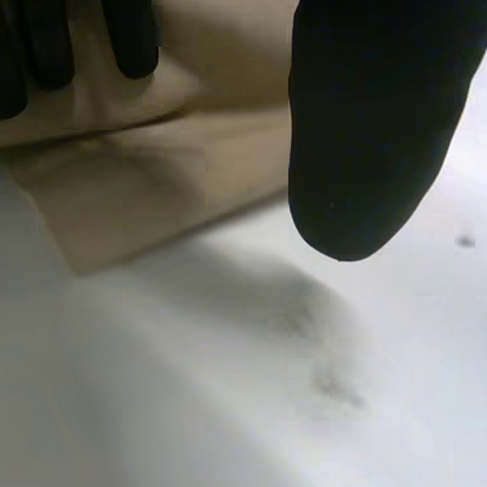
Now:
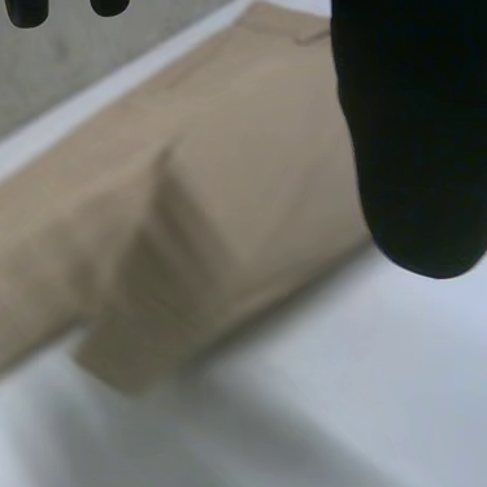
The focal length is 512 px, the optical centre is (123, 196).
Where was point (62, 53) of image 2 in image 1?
out of view
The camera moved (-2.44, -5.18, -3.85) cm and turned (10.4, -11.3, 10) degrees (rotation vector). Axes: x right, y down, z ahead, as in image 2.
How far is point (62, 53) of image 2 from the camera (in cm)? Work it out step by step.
Match in image 1: out of view, so can't triangulate
Depth by eye ≈ 75.4 cm
